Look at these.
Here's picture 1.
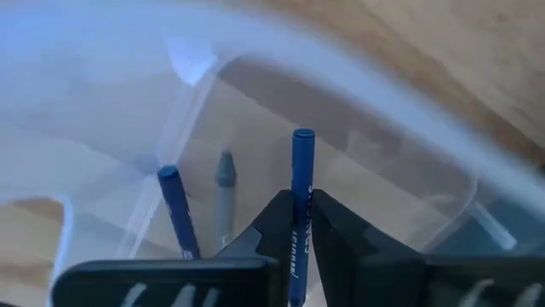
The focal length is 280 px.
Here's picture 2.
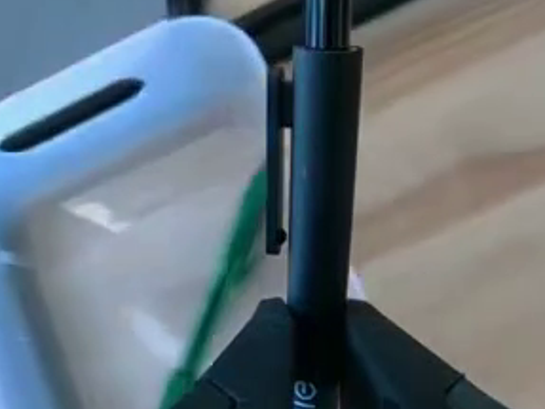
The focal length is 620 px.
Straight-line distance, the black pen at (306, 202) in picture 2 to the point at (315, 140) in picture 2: 0.4 inches.
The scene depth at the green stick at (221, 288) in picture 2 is 10.3 inches.
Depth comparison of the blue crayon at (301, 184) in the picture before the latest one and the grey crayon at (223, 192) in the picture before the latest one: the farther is the grey crayon.
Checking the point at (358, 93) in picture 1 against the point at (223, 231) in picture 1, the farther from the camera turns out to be the point at (223, 231) in picture 1.
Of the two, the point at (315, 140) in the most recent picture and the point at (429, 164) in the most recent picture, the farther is the point at (429, 164) in the most recent picture.
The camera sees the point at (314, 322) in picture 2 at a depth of 3.8 inches.
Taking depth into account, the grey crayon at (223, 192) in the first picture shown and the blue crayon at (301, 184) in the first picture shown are 1.5 inches apart.
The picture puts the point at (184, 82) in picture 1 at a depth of 3.7 inches.
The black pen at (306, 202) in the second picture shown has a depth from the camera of 3.6 inches.
